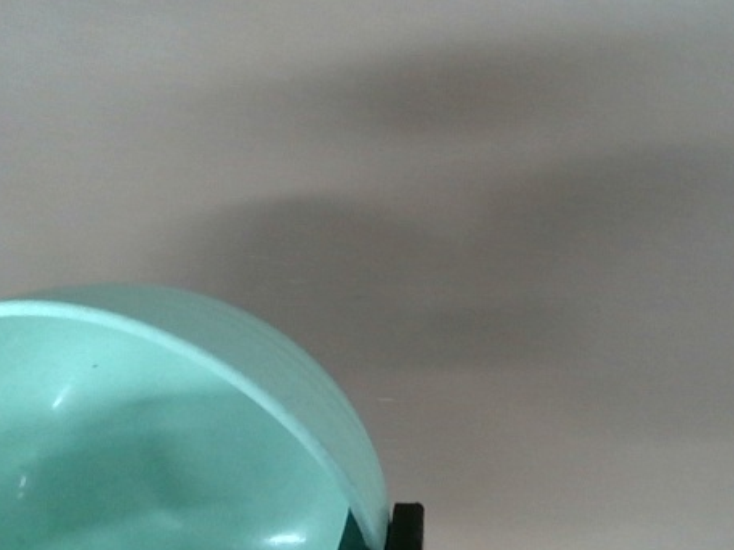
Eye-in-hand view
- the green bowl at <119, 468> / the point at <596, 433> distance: 0.199 meters.
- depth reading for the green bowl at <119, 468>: 0.192 meters.
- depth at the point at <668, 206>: 0.228 meters.
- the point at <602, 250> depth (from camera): 0.242 meters.
